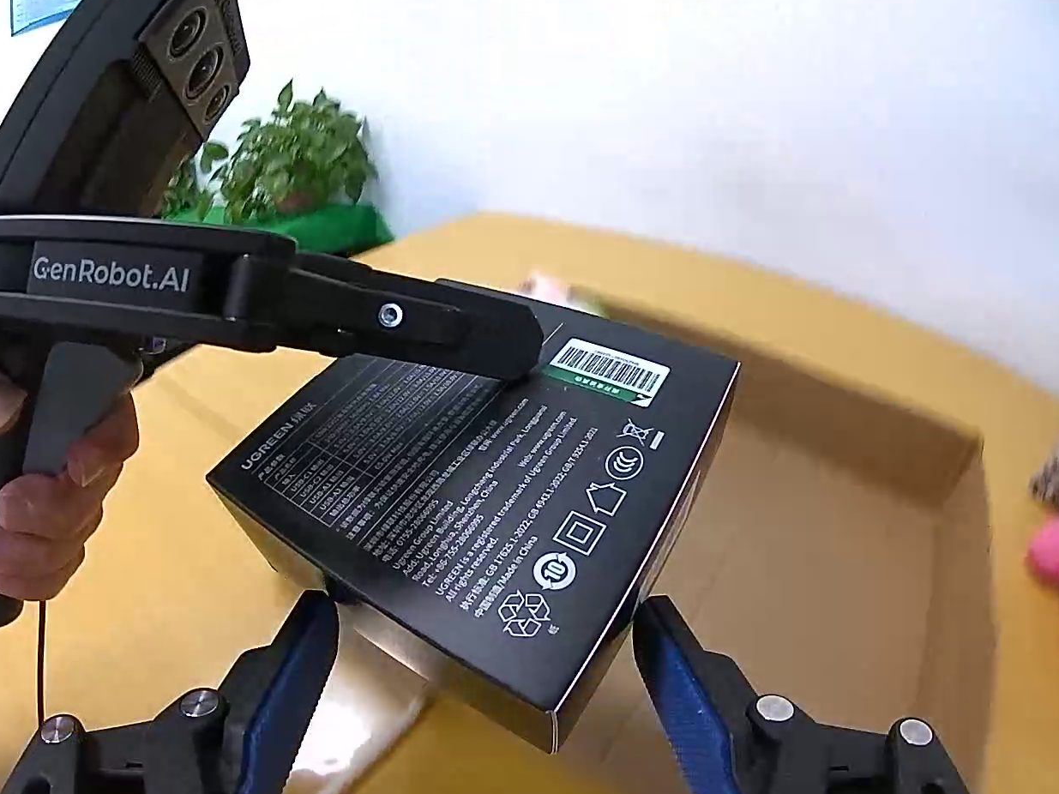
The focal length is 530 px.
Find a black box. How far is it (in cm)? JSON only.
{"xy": [492, 530], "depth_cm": 10.8}
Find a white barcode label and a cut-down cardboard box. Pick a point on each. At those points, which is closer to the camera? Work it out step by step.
White barcode label: at (630, 379), depth ≈ 13.6 cm
Cut-down cardboard box: at (831, 556), depth ≈ 32.9 cm
Depths: 13.6 < 32.9
Answer: white barcode label
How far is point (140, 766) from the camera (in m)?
0.061
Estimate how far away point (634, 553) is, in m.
0.104
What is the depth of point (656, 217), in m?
0.883
